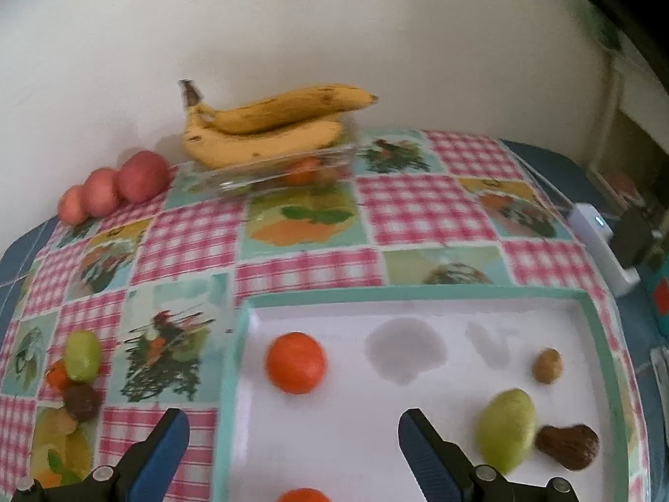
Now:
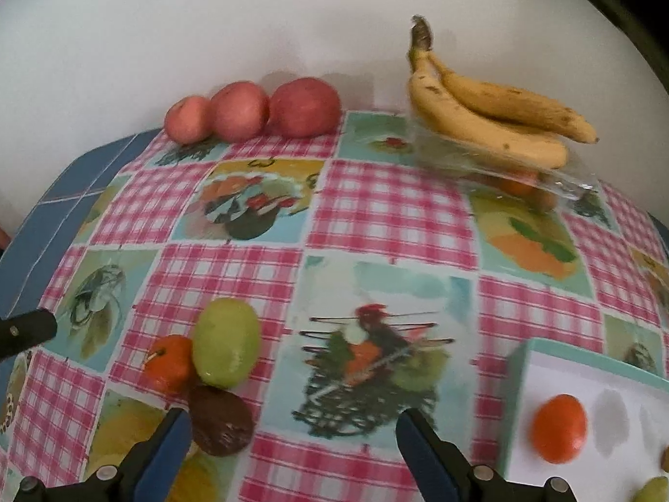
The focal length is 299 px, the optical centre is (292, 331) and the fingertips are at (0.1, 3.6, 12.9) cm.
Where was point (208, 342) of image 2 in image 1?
[68, 356]
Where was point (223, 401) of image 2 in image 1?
[78, 389]
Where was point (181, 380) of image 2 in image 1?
[62, 384]
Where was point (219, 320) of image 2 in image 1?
[72, 342]
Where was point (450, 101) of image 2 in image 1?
[208, 141]
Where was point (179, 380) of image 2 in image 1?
[62, 384]
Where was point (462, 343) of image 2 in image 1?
[219, 319]
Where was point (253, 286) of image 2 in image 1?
[103, 320]
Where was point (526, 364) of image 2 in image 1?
[250, 320]
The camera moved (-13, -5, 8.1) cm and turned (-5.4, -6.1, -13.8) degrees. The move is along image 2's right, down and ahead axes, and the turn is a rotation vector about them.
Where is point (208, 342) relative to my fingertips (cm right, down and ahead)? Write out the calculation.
Match in image 1: (68, 356)
Lens distortion: too large to triangulate
Depth ≈ 15.0 cm
Right of the camera = (x - centre x) * depth / focal length = (208 - 292) * 15.0 / 299 = -4.2 cm
Down from the camera = (y - centre y) * depth / focal length = (342 - 331) * 15.0 / 299 = 0.6 cm
From the fingertips = (right, down, depth) - fingertips = (-4.2, 0.6, 15.0) - (0.1, 3.6, 12.9) = (-4.3, -3.0, 2.1) cm
Between the fingers? no
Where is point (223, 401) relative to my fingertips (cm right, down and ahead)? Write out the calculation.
Match in image 1: (78, 389)
Lens distortion: too large to triangulate
Depth ≈ 14.4 cm
Right of the camera = (x - centre x) * depth / focal length = (223 - 292) * 14.4 / 299 = -3.3 cm
Down from the camera = (y - centre y) * depth / focal length = (401 - 331) * 14.4 / 299 = 3.4 cm
From the fingertips = (right, down, depth) - fingertips = (-3.3, 3.4, 14.4) - (0.1, 3.6, 12.9) = (-3.4, -0.2, 1.5) cm
Between the fingers? maybe
